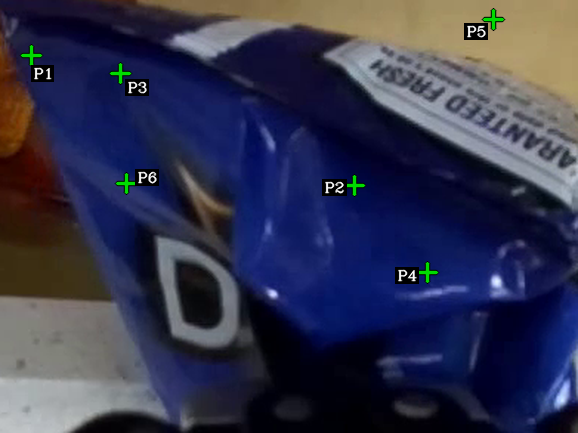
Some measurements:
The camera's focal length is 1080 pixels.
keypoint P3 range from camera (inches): 5.9
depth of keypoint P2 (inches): 5.6
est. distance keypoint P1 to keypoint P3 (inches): 0.6
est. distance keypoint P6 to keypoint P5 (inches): 10.8
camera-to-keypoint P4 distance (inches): 5.6
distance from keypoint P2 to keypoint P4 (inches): 0.6
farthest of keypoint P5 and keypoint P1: keypoint P5
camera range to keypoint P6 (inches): 6.0
